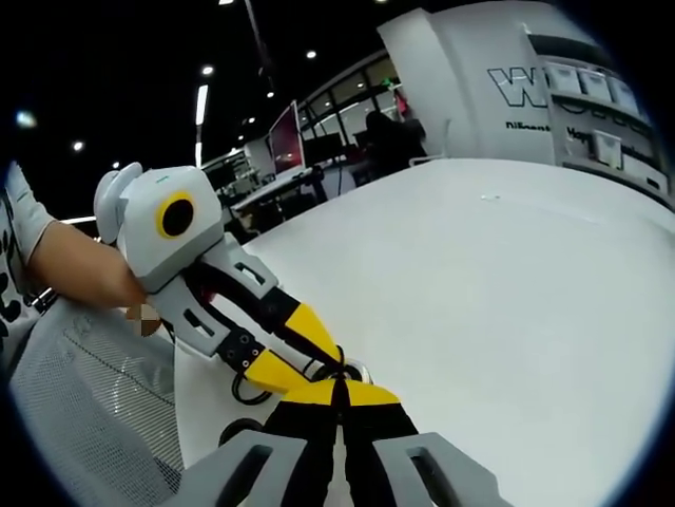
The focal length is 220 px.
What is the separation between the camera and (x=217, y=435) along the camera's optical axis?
4.85 inches

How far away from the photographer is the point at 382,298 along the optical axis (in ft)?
0.719

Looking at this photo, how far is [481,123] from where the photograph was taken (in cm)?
136.5

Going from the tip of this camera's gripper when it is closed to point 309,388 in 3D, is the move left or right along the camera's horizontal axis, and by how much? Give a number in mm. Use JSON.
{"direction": "left", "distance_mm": 18}

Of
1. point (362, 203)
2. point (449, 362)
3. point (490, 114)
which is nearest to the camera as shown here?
point (449, 362)

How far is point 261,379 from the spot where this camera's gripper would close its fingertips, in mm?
51

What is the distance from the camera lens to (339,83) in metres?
2.877

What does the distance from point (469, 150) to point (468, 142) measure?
83 mm

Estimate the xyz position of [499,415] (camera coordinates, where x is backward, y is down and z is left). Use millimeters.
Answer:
(-87, 90, -97)

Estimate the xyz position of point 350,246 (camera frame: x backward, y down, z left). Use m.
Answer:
(-0.344, -0.033, -0.016)

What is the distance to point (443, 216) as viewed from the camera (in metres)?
0.347

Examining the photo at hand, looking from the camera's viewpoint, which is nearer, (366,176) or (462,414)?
(462,414)

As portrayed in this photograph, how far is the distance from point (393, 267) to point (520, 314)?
0.154 meters

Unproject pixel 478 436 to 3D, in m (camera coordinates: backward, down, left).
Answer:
(-0.083, 0.098, -0.080)

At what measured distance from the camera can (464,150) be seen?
1646 millimetres

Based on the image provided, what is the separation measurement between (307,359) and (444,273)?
0.537ft

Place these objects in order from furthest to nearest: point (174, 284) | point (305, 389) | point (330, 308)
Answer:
point (330, 308), point (174, 284), point (305, 389)

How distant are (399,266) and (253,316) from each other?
0.177 meters

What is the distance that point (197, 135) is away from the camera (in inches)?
110.04

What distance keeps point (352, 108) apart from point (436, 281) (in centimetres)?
387.0

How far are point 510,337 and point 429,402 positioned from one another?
0.269 feet

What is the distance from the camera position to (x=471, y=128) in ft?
4.815

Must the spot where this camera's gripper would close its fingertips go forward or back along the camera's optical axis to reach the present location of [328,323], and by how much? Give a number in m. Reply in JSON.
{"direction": "forward", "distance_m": 0.085}

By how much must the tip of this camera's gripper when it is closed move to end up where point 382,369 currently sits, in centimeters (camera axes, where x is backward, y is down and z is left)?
(-2.5, 1.3, -2.7)

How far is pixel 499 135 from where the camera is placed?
1290 millimetres

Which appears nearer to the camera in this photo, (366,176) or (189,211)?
(189,211)

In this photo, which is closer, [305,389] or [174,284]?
[305,389]
